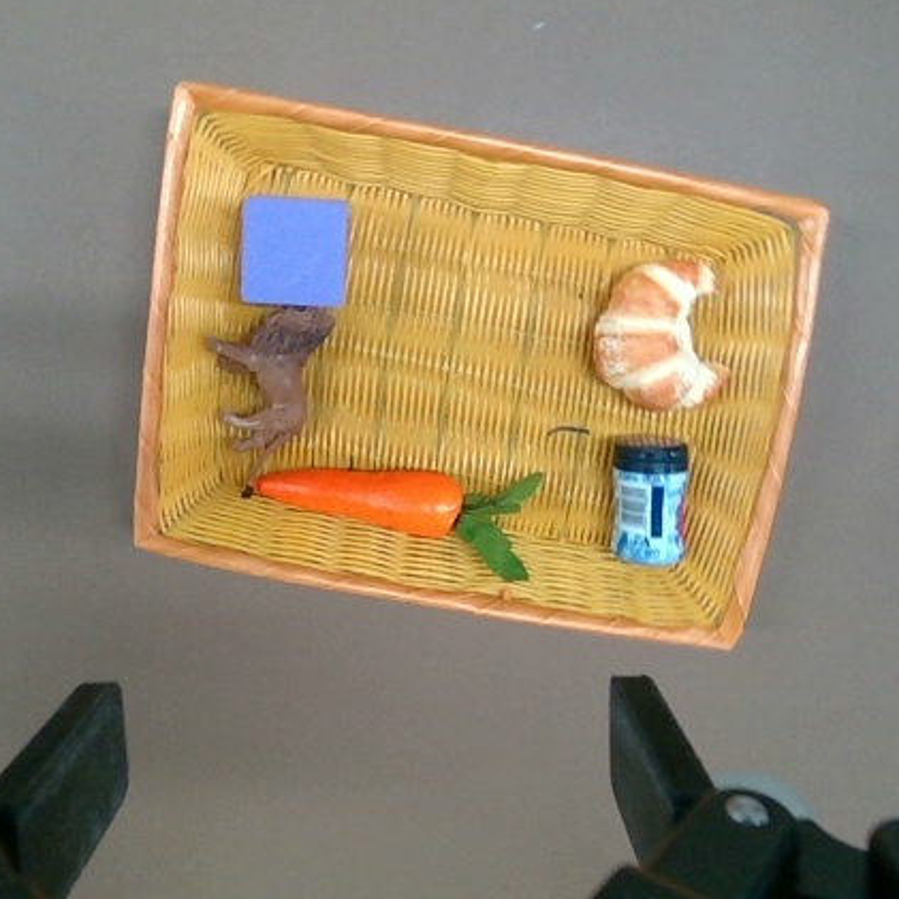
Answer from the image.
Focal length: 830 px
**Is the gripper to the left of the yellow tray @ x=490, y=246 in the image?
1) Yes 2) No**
1

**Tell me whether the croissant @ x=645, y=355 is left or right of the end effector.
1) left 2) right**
2

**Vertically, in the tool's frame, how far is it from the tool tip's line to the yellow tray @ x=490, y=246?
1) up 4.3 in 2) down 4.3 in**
1

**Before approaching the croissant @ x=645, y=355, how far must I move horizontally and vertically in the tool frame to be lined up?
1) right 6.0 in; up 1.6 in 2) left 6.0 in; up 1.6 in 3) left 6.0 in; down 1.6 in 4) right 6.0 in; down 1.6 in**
1

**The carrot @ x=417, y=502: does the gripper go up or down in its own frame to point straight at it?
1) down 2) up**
1

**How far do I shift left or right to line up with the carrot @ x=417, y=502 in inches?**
right 0.4 in

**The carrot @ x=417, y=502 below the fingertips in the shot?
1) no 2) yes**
1

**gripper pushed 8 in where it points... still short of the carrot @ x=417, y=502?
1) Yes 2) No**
1

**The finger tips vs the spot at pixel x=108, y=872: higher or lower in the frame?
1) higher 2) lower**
1

